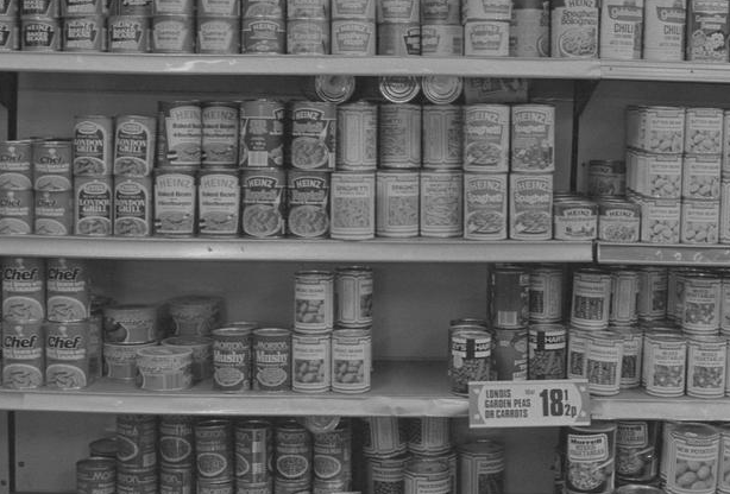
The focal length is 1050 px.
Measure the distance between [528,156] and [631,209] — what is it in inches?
11.2

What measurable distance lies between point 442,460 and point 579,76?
1.04 meters

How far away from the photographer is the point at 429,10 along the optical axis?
2518 millimetres

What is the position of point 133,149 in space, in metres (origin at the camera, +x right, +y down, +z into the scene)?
(-0.54, -0.24, 2.56)

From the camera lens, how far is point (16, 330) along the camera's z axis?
2.66 m

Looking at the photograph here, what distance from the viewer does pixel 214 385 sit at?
2688 mm

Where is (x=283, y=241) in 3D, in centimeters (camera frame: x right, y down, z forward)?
(-19, -1, 252)

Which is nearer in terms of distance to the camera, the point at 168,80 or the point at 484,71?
the point at 484,71

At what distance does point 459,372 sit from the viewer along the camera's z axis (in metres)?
2.54

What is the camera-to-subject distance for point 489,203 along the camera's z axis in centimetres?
246

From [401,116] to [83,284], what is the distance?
87 cm

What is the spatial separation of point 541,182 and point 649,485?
809 mm

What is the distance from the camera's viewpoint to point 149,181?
8.45 feet

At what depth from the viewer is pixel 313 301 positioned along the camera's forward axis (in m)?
2.56

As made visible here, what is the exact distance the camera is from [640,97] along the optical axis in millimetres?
2854

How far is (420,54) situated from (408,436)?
1.00 metres

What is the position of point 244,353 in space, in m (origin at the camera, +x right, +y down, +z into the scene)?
(-0.29, 0.26, 2.62)

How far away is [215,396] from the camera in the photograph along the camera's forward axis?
2605 millimetres

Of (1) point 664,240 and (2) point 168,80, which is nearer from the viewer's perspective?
(1) point 664,240

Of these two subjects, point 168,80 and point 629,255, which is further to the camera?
point 168,80

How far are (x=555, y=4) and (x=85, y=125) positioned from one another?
1.16 m
